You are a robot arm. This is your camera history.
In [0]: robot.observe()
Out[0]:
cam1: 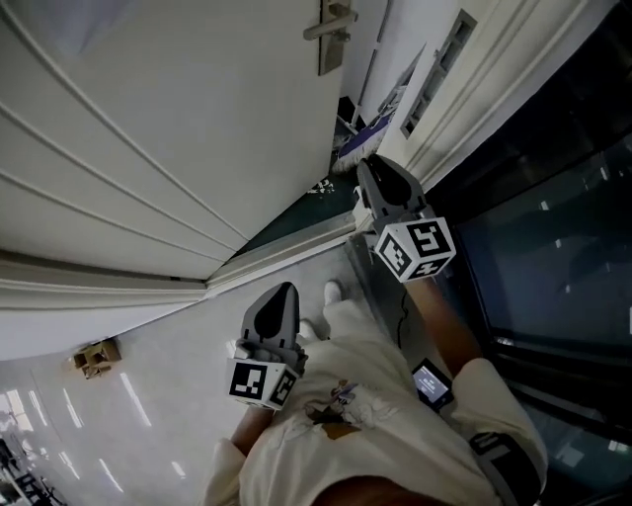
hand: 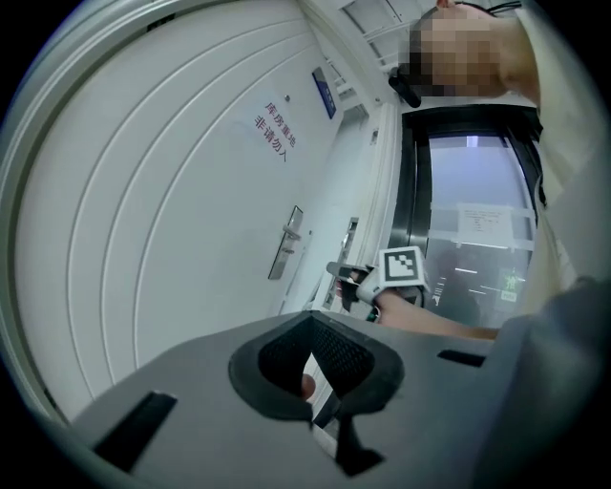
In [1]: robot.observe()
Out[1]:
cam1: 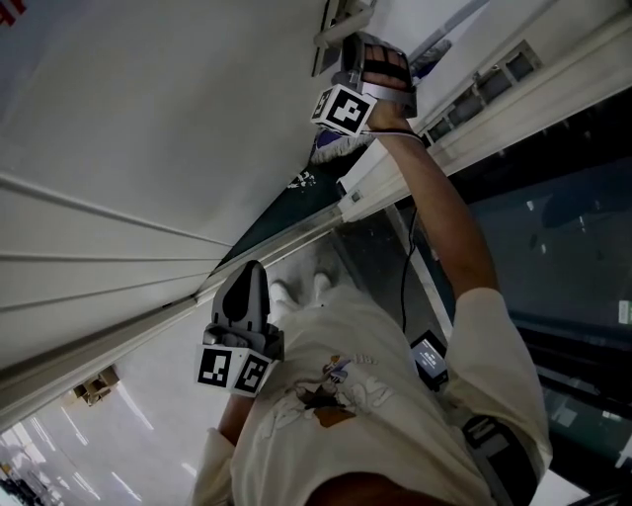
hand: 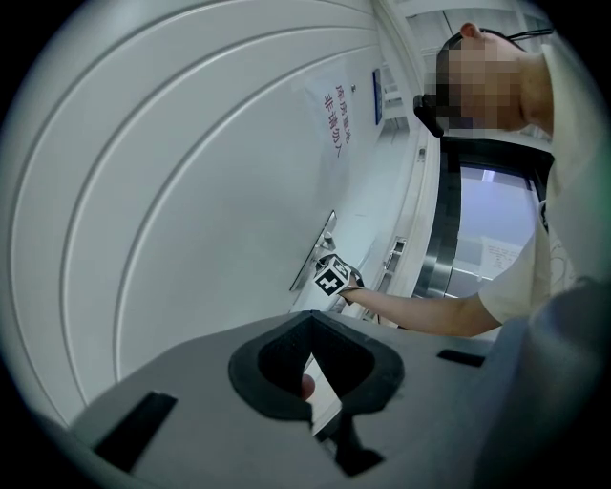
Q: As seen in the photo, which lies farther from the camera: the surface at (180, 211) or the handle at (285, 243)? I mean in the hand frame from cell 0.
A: the handle at (285, 243)
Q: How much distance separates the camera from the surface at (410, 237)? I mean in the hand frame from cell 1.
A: 43.9 cm
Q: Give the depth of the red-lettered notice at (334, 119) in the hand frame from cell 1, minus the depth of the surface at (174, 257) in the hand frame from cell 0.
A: 5.5 cm
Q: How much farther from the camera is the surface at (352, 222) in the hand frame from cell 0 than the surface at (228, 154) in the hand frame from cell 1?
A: 38.7 cm
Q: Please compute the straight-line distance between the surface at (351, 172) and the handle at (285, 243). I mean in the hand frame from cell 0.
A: 88.5 cm
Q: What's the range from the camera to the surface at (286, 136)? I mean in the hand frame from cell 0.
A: 47.5 cm
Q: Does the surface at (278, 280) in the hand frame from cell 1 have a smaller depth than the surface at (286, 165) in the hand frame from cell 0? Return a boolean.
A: true
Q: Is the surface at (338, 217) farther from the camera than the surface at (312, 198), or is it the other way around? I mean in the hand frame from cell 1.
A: the surface at (338, 217)
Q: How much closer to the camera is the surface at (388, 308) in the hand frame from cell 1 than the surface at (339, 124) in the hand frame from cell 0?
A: 53.0 cm
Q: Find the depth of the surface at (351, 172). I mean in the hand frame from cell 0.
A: 109.9 cm
